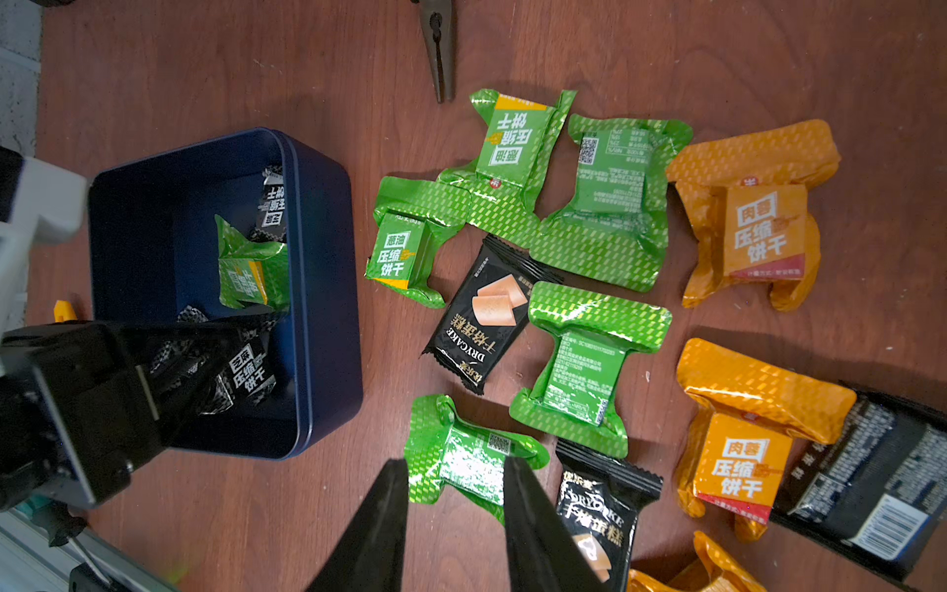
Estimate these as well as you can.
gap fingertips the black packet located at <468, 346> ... 11 cm
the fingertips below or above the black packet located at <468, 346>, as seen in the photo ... below
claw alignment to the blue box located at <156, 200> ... 26 cm left, 3 cm up
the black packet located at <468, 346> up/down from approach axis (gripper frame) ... 3 cm down
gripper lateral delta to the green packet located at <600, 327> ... 7 cm right
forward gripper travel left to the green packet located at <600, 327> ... 9 cm
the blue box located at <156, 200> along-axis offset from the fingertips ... 22 cm
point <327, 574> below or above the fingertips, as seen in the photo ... below
